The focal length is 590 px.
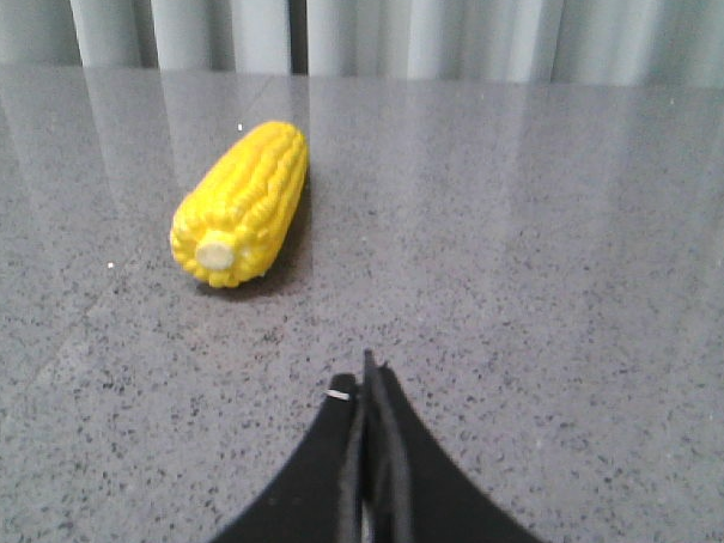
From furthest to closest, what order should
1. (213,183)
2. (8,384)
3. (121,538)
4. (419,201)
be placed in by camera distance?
1. (419,201)
2. (213,183)
3. (8,384)
4. (121,538)

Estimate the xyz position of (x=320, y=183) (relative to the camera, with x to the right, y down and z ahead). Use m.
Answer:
(-0.029, -0.060, 0.400)

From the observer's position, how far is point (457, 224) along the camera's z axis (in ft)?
1.146

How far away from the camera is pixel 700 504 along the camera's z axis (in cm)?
18.6

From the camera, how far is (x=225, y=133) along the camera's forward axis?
0.489 m

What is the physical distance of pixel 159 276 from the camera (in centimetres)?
29.0

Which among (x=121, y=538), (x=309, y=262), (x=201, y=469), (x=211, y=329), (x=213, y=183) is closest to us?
(x=121, y=538)

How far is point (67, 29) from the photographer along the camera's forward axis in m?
0.680

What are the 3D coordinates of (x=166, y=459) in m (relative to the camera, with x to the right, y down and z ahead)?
(-0.064, 0.061, 0.194)

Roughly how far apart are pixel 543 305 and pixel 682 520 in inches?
4.47

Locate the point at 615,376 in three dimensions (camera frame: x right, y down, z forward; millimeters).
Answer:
(100, 41, 236)

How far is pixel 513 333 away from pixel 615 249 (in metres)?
0.108

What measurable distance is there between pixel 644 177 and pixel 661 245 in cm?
11.0

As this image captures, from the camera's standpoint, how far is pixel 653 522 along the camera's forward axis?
18.0 cm

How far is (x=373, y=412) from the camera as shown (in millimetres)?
95

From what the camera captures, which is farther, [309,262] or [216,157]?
[216,157]

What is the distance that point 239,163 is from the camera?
296 mm

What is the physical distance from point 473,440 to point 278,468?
67 mm

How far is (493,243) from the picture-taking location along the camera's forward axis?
12.97 inches

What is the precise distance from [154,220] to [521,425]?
0.236 metres

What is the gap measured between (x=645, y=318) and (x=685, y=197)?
16.3 centimetres

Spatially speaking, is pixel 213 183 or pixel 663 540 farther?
pixel 213 183

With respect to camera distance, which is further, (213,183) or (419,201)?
(419,201)
